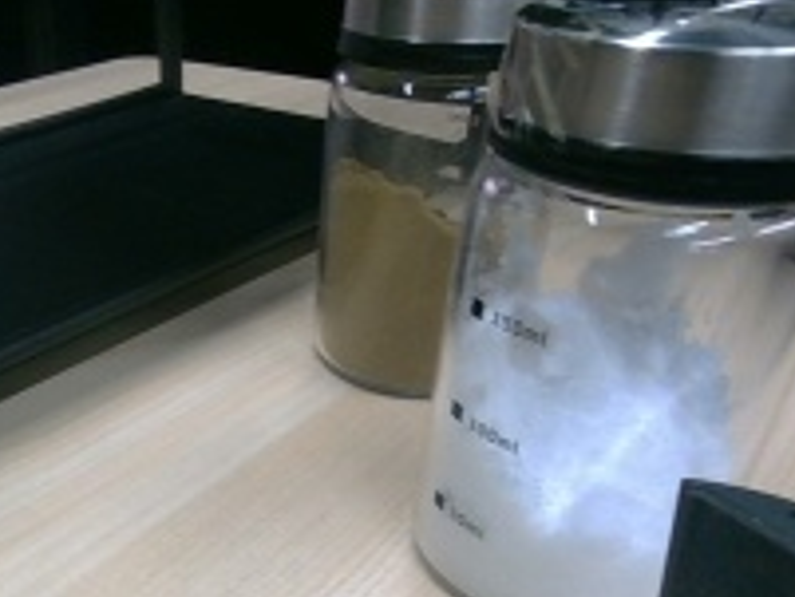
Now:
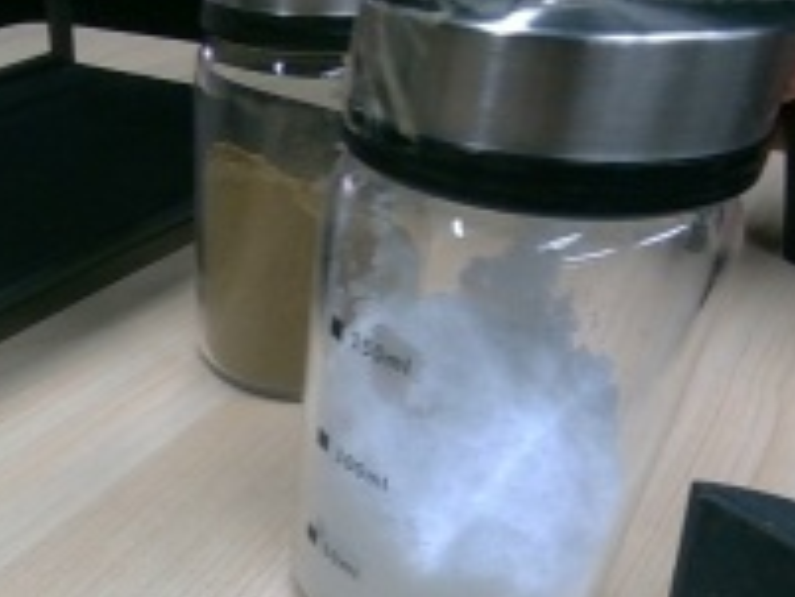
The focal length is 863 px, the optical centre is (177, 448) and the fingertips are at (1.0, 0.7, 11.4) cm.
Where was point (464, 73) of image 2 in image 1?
[607, 82]
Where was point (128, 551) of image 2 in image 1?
[262, 518]
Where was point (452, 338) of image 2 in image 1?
[573, 328]
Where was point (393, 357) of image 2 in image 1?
[531, 330]
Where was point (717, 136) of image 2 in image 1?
out of view
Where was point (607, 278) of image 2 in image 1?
[723, 272]
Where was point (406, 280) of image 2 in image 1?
[528, 279]
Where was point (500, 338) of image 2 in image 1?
[615, 332]
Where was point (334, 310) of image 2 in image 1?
[473, 294]
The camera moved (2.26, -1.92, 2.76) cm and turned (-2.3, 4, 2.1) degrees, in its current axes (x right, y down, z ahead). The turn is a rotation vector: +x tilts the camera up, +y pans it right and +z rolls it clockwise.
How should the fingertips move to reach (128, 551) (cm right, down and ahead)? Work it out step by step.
In image 1: (262, 518)
Lens distortion: small
Without the rotation = (262, 518) rotated by (2.3, -4, -2.1) degrees = (203, 481)
Disparity in x = 203 − 128 = 75 px
Pixels from centre = 203 − 177 = 26 px
Depth = (focal length × move right − pixels from centre × move ahead) / disparity = (863 × 2.26 − 26 × 2.76) / 75 = (1950.38 − 71.76) / 75 = 1878.62 / 75 = 25.0 cm
Right of the camera = (x − centre x) × depth / focal length = (128 − 177) × 25.0 / 863 = -1.4 cm
Down from the camera = (y − centre y) × depth / focal length = (551 − 448) × 25.0 / 863 = 3.0 cm
From the fingertips = (right, down, depth) − fingertips = (-1.4, 3.0, 25.0) − (1.0, 0.7, 11.4) = (-2.4, 2.3, 13.6) cm
Between the fingers? no
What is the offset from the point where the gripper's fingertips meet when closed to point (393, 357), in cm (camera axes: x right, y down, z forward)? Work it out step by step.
In image 1: (531, 330)
Lens distortion: small
Without the rotation = (531, 330) rotated by (2.3, -4, -2.1) degrees = (459, 286)
Disparity in y = 286 − 357 = -71 px
Pixels from centre = 286 − 448 = -162 px
Depth = (focal length × move down − pixels from centre × move ahead) / disparity = (863 × (-1.92) − (-162) × 2.76) / (-71) = (-1656.96 − (-447.12)) / (-71) = -1209.84 / (-71) = 17.0 cm
Right of the camera = (x − centre x) × depth / focal length = (393 − 177) × 17.0 / 863 = 4.3 cm
Down from the camera = (y − centre y) × depth / focal length = (357 − 448) × 17.0 / 863 = -1.8 cm
From the fingertips = (right, down, depth) − fingertips = (4.3, -1.8, 17.0) − (1.0, 0.7, 11.4) = (3.3, -2.5, 5.6) cm
Between the fingers? no
